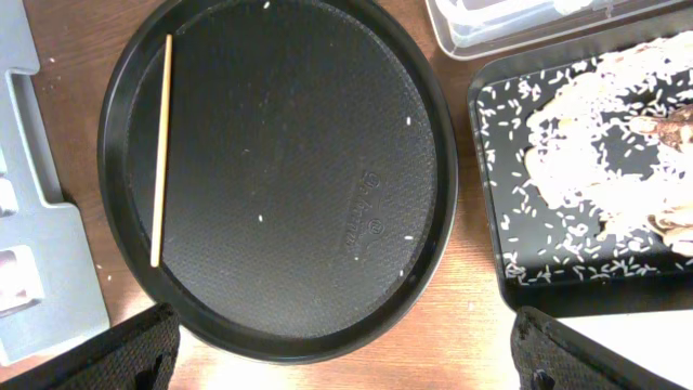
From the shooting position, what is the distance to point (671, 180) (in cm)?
24.8

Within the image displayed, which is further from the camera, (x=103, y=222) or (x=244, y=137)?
(x=103, y=222)

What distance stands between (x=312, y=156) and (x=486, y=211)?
15.5cm

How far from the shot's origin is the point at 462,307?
305mm

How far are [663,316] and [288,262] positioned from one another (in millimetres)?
307

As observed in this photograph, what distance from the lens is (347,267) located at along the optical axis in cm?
32.5

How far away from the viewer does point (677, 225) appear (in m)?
0.248

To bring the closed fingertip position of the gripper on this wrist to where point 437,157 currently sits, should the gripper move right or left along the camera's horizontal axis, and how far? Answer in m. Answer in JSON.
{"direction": "right", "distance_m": 0.077}

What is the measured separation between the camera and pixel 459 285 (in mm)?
304

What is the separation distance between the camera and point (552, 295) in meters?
0.271

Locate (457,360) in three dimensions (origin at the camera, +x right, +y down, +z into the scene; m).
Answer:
(0.102, 0.148, 0.313)

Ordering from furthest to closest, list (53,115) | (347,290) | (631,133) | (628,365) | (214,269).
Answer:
(53,115)
(214,269)
(347,290)
(631,133)
(628,365)

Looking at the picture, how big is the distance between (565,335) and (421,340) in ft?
0.877

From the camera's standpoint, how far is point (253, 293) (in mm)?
360

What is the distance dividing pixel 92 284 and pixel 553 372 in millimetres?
489

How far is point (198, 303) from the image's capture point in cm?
38.1

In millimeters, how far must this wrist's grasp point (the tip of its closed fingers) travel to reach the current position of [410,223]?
216

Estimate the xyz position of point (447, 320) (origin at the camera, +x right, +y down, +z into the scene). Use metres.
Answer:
(0.092, 0.111, 0.311)

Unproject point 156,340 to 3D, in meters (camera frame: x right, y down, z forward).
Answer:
(-0.045, 0.035, 0.084)

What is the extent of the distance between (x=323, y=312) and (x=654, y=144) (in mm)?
298

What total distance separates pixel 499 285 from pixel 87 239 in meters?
0.454

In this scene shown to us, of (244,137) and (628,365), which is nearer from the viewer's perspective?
(628,365)

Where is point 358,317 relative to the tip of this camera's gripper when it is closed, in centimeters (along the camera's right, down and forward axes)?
(1.5, 8.0, 23.3)

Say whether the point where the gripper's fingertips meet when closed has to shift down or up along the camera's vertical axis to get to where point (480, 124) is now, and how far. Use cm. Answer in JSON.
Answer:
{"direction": "up", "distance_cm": 9.1}

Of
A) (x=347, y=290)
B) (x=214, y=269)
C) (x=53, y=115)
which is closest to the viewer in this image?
(x=347, y=290)

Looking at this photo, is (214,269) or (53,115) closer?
(214,269)

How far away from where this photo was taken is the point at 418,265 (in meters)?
0.301
